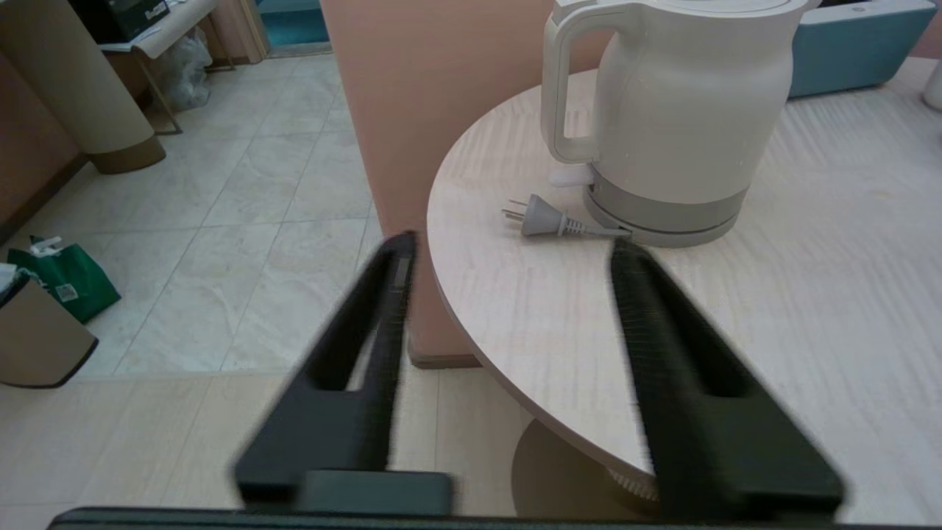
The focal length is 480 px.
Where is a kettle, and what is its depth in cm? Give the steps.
Location: (677, 125)
Edges: (542, 87), (767, 140)
Size in the image = √((767 − 542)² + (140 − 87)²) = 231 px
Actual size ≈ 17.7 cm
Depth = focal length × actual size / size in the image = 480 × 17.7 / 231 = 36.8 cm
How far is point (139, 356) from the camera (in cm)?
131.9
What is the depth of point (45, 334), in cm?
126.2
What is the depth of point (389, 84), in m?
0.71
